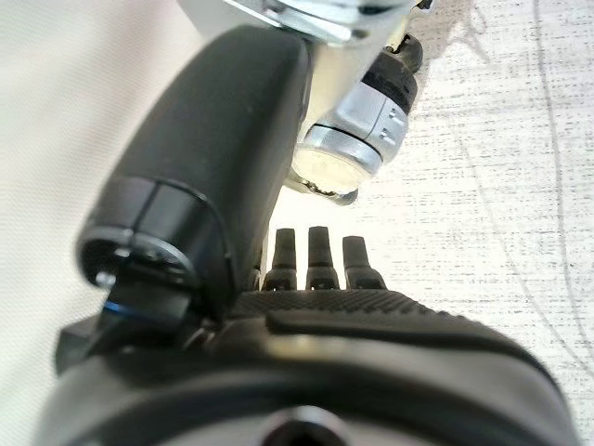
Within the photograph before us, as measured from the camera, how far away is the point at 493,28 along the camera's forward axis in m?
0.521

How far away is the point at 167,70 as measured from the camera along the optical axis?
34.4cm

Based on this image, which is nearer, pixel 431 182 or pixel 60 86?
pixel 60 86

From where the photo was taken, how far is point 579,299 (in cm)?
49.5

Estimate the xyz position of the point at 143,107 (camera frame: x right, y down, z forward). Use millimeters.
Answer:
(-146, -126, 314)

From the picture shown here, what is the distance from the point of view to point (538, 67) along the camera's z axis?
1.654 feet

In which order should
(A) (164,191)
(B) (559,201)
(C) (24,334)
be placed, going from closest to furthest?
1. (A) (164,191)
2. (C) (24,334)
3. (B) (559,201)

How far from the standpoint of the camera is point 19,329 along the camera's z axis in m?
0.244

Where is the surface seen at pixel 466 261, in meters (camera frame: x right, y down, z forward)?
(0.364, 0.077, 0.534)

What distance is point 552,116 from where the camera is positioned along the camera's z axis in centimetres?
50.0

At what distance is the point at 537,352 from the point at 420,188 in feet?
1.207

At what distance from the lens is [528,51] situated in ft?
1.667

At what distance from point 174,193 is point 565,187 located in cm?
70.2

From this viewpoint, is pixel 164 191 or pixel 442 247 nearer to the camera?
pixel 164 191

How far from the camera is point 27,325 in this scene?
24.7cm

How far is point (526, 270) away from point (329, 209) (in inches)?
14.70

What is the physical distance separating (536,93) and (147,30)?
64.9 centimetres

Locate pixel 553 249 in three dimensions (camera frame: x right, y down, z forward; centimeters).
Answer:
(50.4, 5.2, 50.3)

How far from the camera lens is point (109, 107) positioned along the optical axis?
28.8 cm

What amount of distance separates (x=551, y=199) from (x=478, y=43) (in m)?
0.318

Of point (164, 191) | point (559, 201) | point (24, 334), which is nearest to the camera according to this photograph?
point (164, 191)

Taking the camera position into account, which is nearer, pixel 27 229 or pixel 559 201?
pixel 27 229

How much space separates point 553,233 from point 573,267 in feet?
0.225
